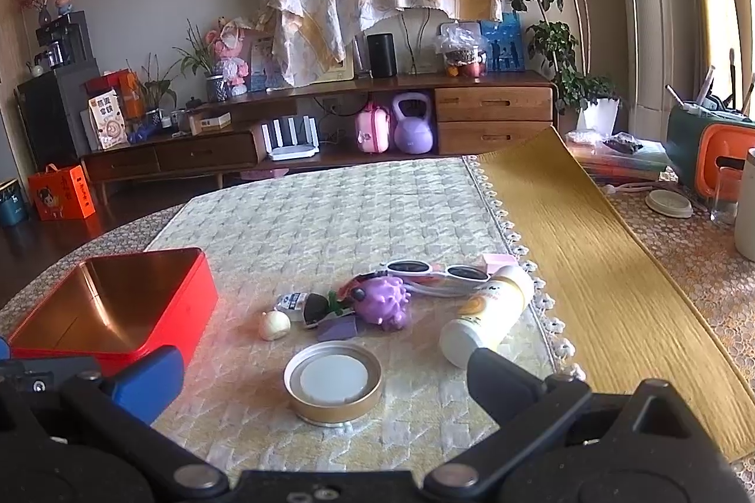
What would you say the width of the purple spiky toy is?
51 millimetres
